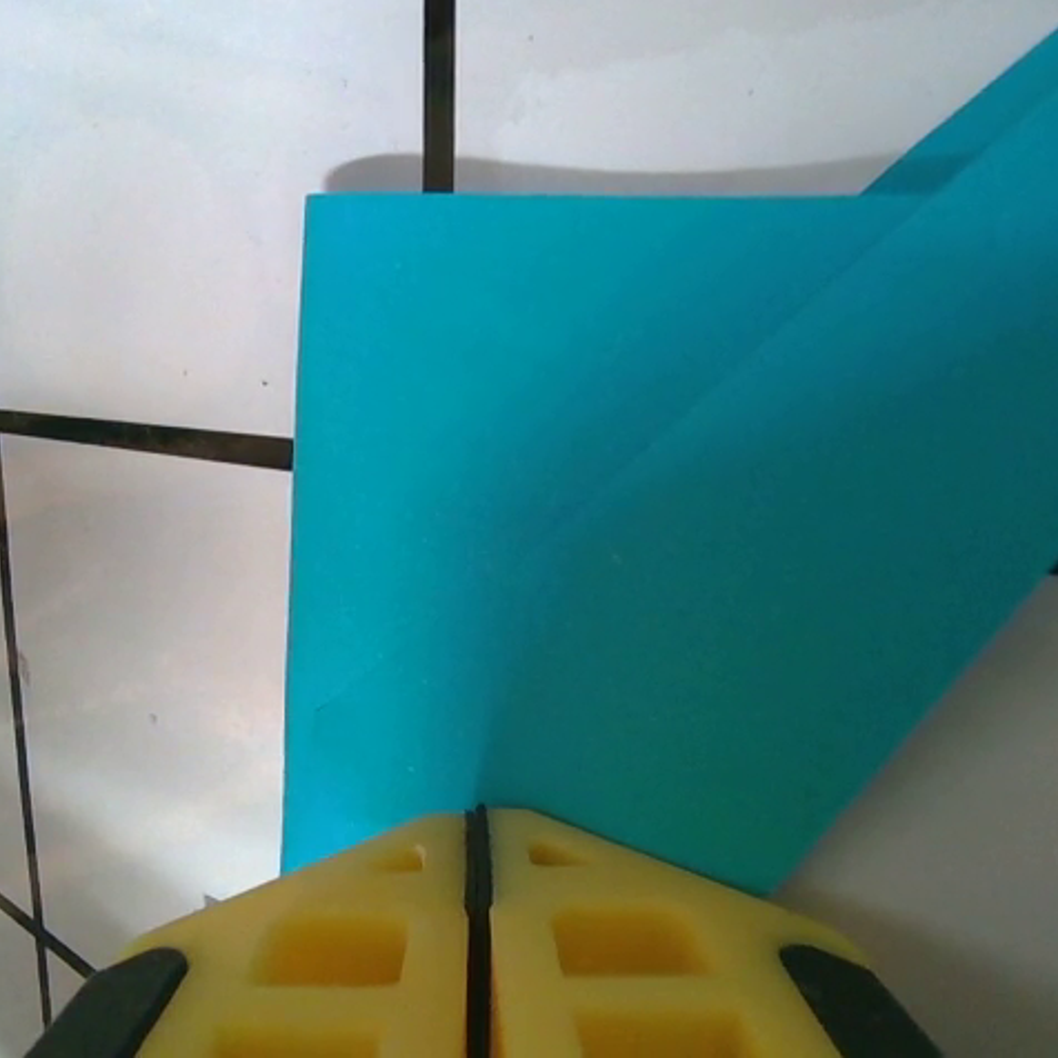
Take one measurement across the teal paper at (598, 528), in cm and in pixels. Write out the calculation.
Real size ≈ 5.5 cm
Edges: (591, 823), (606, 203)
Apparent size = √((606 - 591)² + (823 - 203)²) = 620 px
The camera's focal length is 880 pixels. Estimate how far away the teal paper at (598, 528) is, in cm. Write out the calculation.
Depth = focal length · real size / apparent size = 880 · 5.5 / 620 = 7.8 cm
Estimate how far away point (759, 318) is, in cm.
6.6
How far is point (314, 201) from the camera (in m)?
0.093
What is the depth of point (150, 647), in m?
0.130
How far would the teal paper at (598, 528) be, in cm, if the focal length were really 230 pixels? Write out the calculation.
Depth = focal length · real size / apparent size = 230 · 5.5 / 620 = 2.0 cm
